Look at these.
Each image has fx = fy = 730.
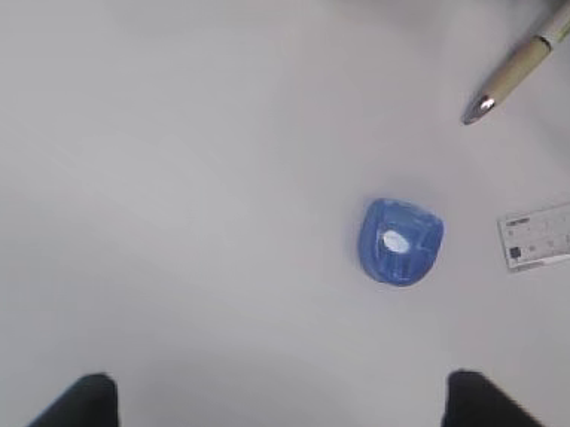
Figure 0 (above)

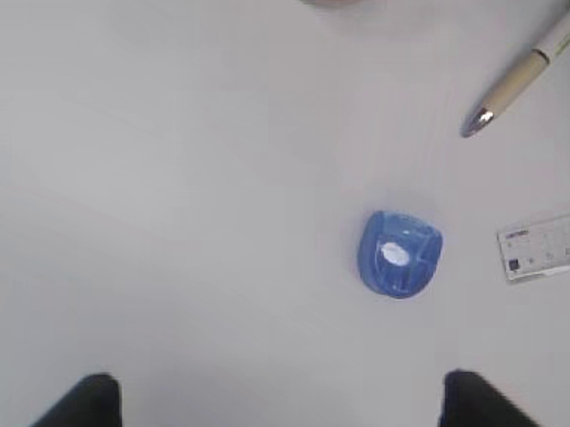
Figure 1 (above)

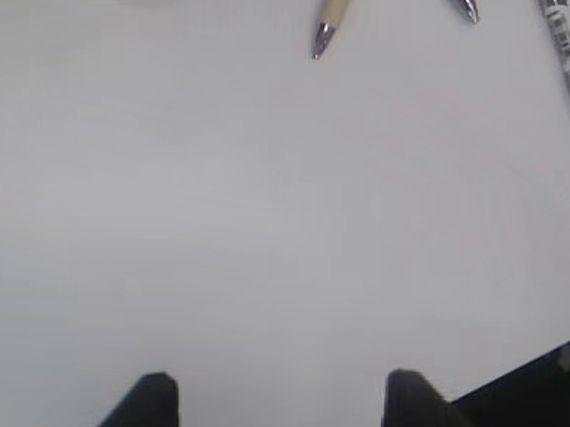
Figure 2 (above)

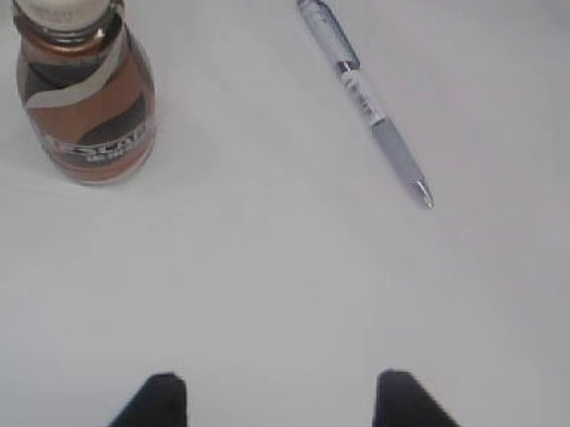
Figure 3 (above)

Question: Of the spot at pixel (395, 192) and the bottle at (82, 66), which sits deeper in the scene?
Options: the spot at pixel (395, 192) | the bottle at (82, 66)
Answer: the spot at pixel (395, 192)

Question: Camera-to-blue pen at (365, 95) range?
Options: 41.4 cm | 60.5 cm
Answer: 41.4 cm

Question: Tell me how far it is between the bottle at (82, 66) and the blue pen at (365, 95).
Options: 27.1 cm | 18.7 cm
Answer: 18.7 cm

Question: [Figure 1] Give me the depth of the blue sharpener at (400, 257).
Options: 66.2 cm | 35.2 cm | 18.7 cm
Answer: 35.2 cm

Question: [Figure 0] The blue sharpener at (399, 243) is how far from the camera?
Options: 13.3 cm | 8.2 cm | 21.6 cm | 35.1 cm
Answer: 35.1 cm

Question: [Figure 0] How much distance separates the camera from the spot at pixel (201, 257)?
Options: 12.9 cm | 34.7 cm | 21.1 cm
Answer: 34.7 cm

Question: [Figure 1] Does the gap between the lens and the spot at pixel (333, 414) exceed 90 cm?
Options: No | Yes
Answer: No

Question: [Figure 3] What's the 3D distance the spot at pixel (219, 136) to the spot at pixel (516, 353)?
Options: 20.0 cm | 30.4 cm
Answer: 20.0 cm

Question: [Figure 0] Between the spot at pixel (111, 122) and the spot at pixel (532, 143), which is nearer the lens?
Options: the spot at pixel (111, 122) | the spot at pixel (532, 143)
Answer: the spot at pixel (111, 122)

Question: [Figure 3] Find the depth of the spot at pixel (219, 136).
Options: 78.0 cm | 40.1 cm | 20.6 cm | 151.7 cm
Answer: 40.1 cm

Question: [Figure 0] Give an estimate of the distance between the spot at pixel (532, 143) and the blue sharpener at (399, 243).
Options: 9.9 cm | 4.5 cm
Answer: 9.9 cm

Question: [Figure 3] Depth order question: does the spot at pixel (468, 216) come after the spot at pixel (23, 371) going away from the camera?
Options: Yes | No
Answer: Yes

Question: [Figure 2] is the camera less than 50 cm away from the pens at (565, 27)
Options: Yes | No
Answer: Yes

